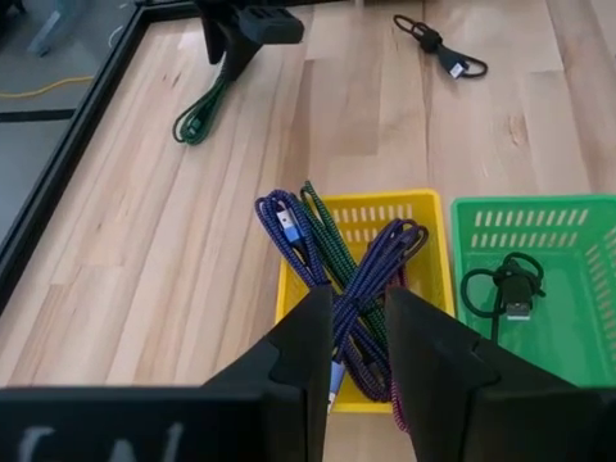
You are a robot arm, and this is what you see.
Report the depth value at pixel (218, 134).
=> ~0.460 m
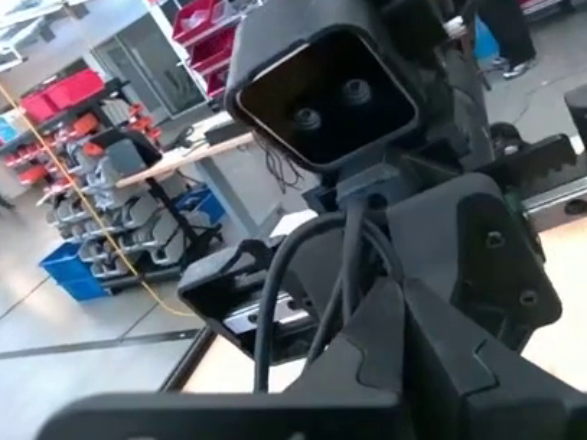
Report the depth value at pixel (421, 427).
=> ~0.082 m
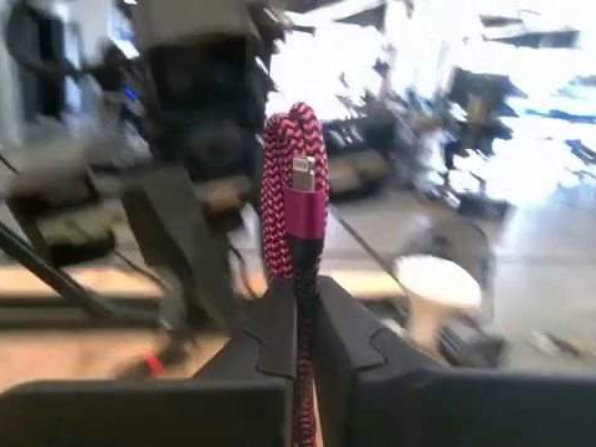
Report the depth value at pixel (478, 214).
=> ~4.320 m
